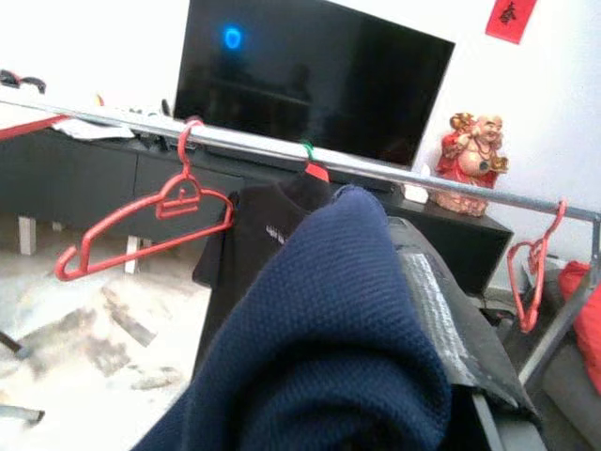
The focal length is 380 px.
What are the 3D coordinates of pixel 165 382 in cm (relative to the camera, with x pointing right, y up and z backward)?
(-40.8, -48.1, -112.2)

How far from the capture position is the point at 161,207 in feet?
1.654

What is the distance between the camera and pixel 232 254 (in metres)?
0.641

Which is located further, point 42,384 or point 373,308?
point 42,384

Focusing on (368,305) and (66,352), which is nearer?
(368,305)

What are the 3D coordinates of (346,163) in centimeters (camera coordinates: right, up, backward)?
(6.3, 8.4, -54.2)

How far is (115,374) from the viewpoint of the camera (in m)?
1.105

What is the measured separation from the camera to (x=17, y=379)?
1.019 m

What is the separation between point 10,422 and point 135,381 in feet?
0.944

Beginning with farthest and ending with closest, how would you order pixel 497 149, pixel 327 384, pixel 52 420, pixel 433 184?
pixel 497 149
pixel 52 420
pixel 433 184
pixel 327 384

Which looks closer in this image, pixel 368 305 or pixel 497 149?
pixel 368 305

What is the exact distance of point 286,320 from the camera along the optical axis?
64 millimetres

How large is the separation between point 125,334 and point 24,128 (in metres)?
0.772

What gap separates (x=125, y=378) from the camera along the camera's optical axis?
1.101 meters

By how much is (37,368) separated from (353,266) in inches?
51.73

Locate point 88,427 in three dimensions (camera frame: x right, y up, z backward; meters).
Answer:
(-0.539, -0.520, -0.947)

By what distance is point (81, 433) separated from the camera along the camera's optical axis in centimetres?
93.1

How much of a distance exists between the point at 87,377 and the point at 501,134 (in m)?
1.832

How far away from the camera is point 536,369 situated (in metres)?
0.824

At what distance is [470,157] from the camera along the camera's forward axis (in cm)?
164.5

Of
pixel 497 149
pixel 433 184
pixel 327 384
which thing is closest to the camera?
pixel 327 384

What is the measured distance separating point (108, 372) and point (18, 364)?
240 mm

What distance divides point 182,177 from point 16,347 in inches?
37.18
